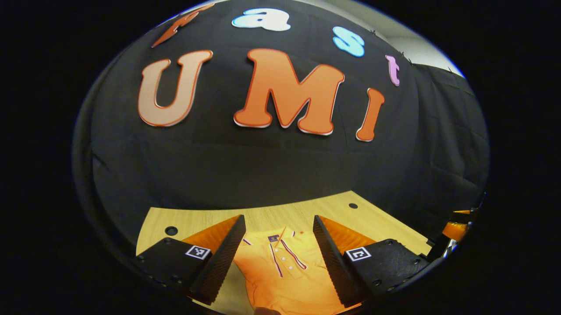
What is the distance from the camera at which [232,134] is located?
422 millimetres

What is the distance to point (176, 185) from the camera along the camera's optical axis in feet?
1.386

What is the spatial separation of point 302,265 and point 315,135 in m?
0.518

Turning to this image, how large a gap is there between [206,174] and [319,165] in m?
0.462

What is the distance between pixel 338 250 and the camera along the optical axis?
0.074 metres

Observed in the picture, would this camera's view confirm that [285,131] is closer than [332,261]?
No

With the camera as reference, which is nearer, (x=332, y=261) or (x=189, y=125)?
(x=332, y=261)

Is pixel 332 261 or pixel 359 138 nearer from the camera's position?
pixel 332 261

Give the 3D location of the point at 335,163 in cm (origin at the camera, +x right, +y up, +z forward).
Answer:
(25.9, -1.8, 61.9)

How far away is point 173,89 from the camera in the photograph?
0.286 metres

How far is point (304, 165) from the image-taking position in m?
0.572

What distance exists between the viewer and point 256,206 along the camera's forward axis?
58.4 centimetres

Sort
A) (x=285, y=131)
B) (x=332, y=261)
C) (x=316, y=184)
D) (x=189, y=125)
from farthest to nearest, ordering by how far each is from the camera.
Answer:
(x=316, y=184), (x=285, y=131), (x=189, y=125), (x=332, y=261)

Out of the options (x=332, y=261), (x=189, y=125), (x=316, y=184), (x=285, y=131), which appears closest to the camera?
(x=332, y=261)

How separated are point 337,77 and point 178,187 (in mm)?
794

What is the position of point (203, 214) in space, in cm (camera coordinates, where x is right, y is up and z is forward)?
(-29.8, -23.5, 44.4)

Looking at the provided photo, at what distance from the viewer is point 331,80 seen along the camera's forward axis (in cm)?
43.7

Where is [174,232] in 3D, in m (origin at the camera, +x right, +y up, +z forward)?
(-0.357, -0.277, 0.308)

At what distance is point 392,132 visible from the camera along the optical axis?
600 millimetres

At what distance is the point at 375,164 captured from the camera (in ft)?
2.246

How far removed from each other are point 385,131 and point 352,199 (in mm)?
464

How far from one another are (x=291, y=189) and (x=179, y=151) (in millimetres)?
480

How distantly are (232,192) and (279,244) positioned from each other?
0.286 meters
